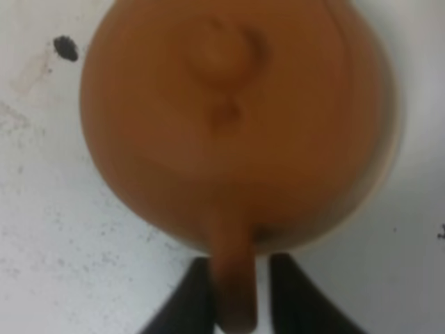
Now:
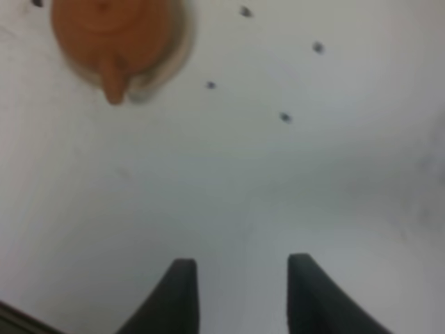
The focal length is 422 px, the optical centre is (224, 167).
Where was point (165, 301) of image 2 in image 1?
on the gripper
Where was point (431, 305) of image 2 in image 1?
out of view
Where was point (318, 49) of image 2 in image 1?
out of view
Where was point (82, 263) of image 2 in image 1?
out of view
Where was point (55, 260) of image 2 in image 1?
out of view
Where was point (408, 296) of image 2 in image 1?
out of view
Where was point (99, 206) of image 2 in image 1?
out of view
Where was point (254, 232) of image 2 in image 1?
out of view
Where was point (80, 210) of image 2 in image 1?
out of view
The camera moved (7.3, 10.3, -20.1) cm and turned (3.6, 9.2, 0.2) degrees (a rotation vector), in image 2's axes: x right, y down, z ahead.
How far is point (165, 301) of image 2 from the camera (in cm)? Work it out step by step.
Match in image 1: it moves with the camera, so can't triangulate
Estimated depth ≈ 9.2 cm
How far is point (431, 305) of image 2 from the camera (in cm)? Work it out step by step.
Match in image 1: out of view, so can't triangulate
Estimated depth ≈ 34.2 cm
